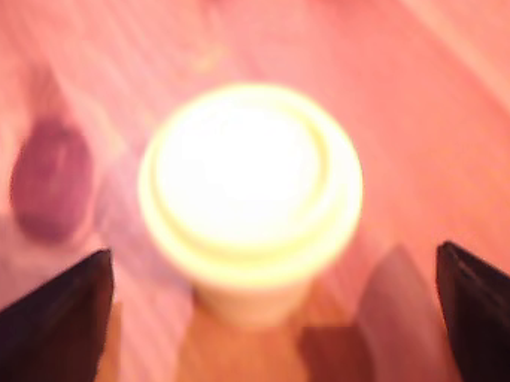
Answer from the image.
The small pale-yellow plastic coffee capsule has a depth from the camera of 106 mm.
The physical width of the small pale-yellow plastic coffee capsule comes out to 35 mm.
